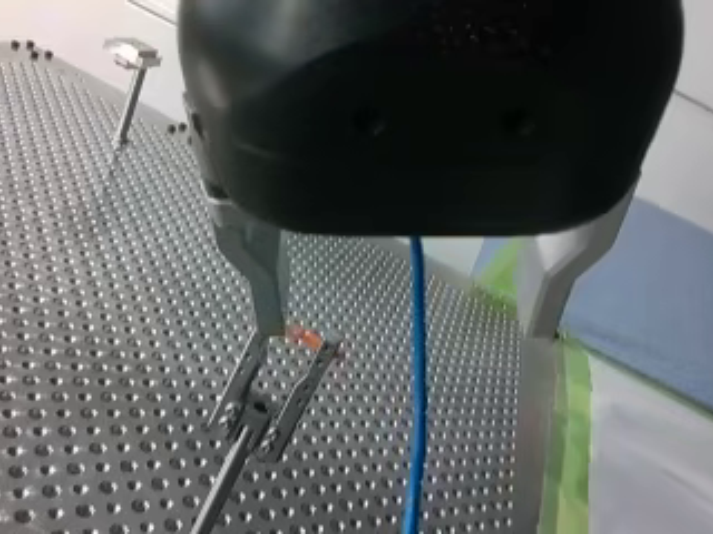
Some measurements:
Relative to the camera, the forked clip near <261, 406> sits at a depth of 269 millimetres.
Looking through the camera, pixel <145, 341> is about 477 millimetres away.
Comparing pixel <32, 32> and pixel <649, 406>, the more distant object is pixel <32, 32>.
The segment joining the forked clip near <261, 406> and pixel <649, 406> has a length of 658 millimetres.
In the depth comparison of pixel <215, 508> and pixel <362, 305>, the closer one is pixel <215, 508>.
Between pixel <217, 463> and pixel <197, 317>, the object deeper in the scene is pixel <197, 317>.
